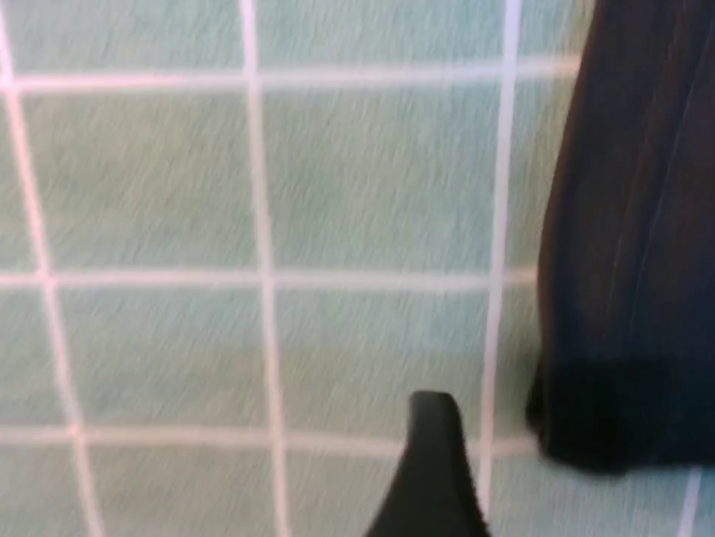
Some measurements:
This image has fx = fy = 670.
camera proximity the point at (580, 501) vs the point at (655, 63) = The point at (655, 63).
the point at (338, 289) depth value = 5.6 inches.
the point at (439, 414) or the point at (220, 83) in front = The point at (439, 414).
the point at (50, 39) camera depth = 5.0 inches.
